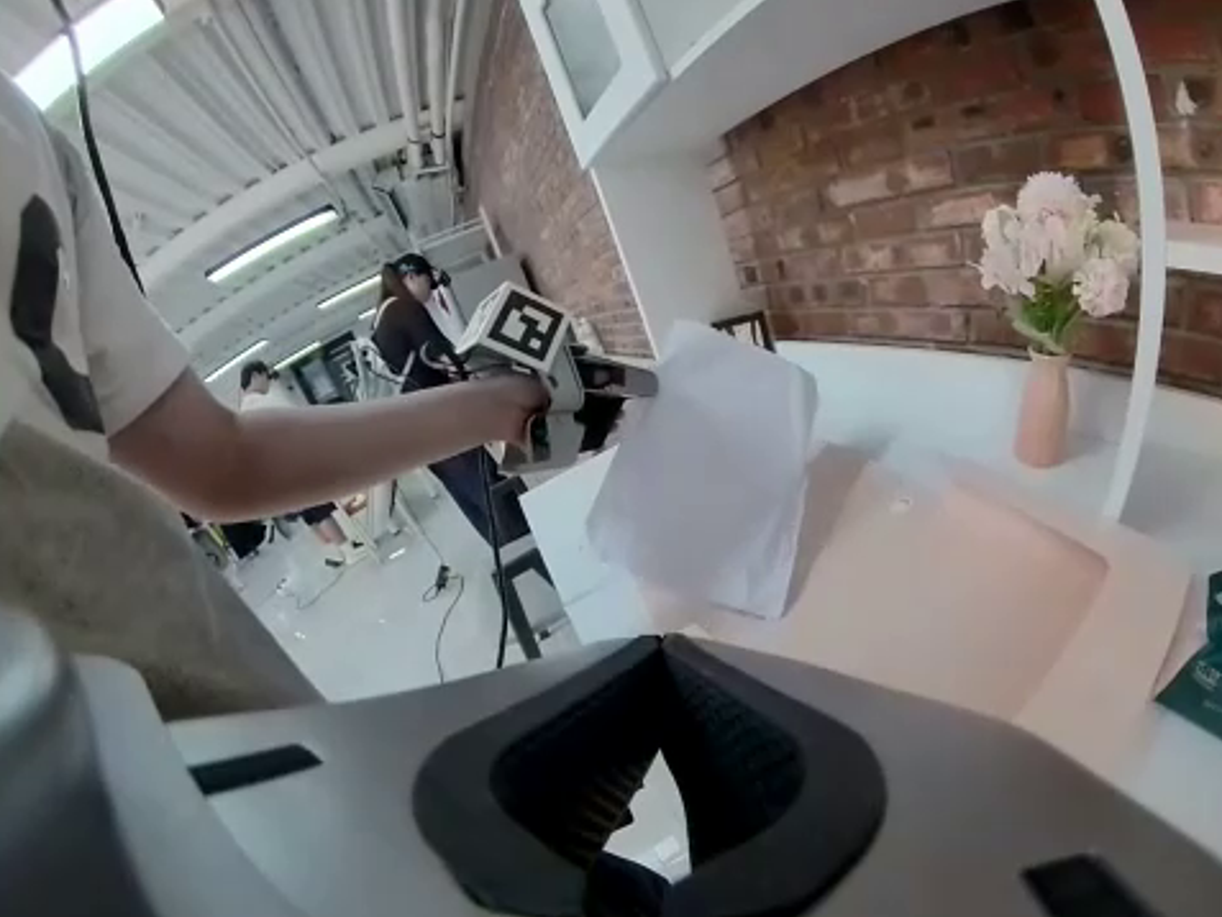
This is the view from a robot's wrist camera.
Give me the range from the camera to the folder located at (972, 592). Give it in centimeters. Depth: 25.7 centimeters.
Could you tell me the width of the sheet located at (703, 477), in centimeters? That'd be about 20.7 centimeters.
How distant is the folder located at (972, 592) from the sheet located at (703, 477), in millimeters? Roughly 263 millimeters in a straight line.
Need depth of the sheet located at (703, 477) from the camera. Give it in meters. 0.388 meters or so.
